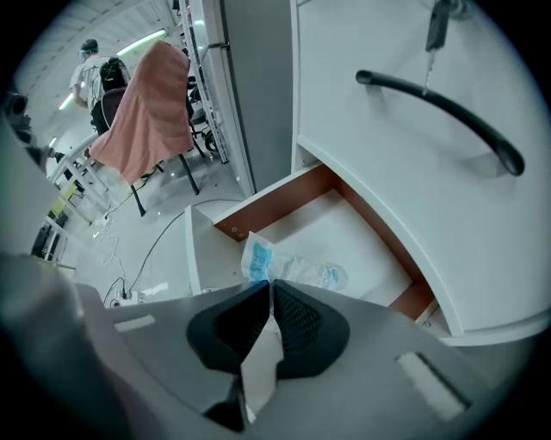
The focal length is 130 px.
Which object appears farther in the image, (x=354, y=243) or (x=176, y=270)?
(x=176, y=270)

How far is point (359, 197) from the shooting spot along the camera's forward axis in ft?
0.815

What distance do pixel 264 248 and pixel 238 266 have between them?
0.152 meters

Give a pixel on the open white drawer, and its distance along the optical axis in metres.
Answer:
(199, 250), 0.156 metres

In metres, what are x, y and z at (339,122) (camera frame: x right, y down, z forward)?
(0.068, -0.100, 0.106)

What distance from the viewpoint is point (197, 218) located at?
188 millimetres

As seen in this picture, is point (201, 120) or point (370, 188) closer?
point (370, 188)

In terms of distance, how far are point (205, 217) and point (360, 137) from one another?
0.799 feet

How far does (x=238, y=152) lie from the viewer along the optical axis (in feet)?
1.636

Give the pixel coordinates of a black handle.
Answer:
[454, 109]

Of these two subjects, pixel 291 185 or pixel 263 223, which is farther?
pixel 263 223

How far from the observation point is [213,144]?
116.7cm

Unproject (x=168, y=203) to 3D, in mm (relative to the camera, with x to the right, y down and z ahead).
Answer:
(-797, -125, 829)

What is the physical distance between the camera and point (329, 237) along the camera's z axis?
270 millimetres

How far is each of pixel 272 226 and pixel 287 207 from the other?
0.061 m

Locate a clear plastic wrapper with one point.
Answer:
[293, 268]

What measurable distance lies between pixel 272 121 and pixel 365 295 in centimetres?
62.4

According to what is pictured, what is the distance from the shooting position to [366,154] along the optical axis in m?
0.098

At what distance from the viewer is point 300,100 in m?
0.136

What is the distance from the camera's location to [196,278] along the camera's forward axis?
0.128 m
